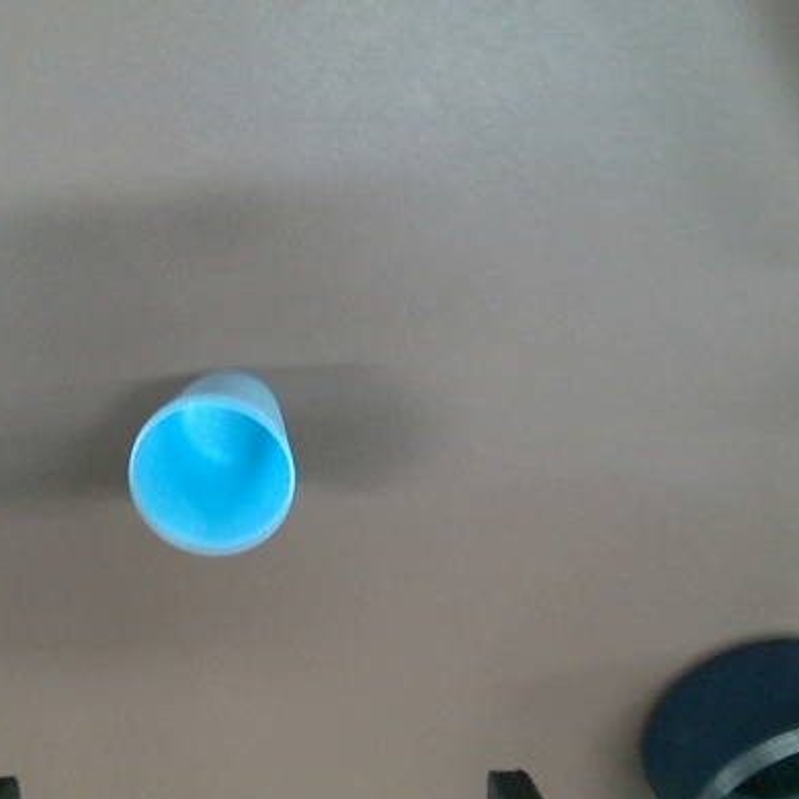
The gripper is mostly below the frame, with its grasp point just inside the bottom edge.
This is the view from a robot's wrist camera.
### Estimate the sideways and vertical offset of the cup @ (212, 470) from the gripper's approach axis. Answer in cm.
left 4.1 cm, then up 4.1 cm

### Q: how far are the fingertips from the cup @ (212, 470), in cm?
roughly 28.7 cm

